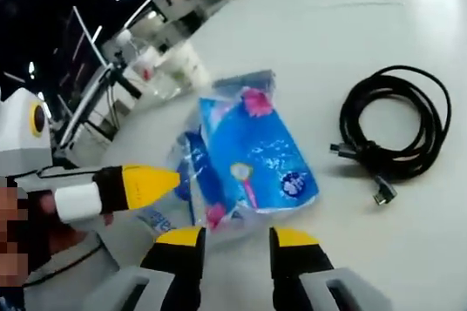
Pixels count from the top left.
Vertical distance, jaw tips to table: 0.6 inches
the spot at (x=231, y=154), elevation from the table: 1.1 inches
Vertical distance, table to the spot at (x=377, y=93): 0.0 inches
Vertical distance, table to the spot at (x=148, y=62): 3.7 inches
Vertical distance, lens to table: 5.4 inches
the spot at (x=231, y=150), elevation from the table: 1.1 inches
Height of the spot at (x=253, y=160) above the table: 0.8 inches
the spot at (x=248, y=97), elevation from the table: 1.0 inches
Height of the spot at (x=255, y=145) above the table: 0.8 inches
